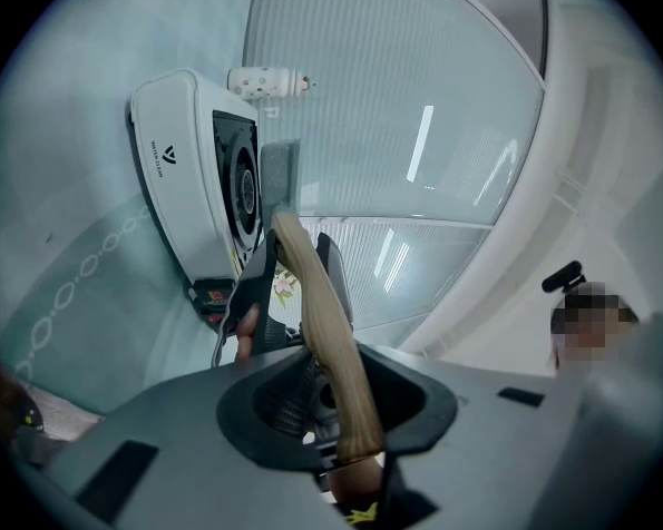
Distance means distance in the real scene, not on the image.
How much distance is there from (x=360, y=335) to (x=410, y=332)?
886mm

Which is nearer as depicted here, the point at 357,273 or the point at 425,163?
the point at 425,163

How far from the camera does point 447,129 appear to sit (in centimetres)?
49.8

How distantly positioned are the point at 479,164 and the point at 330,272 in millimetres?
1060

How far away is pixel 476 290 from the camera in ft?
5.464

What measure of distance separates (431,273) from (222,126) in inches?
54.56

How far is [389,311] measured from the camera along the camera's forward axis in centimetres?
140.6

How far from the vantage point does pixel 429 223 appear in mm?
813

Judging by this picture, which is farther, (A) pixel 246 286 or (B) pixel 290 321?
(B) pixel 290 321

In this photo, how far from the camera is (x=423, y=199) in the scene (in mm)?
717

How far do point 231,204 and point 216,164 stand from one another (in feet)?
0.167

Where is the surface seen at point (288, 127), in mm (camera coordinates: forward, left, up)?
(440, 142, 438)

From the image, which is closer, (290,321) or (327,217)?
(327,217)

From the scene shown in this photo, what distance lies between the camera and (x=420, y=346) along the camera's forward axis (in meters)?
2.713

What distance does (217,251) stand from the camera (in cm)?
15.2

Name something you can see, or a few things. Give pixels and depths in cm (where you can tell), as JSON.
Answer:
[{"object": "stove", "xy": [176, 146]}, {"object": "handle", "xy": [317, 302], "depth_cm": 10.2}]

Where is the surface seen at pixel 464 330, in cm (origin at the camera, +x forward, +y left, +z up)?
(218.1, -212.1, -106.2)

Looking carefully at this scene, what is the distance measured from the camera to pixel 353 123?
0.462m
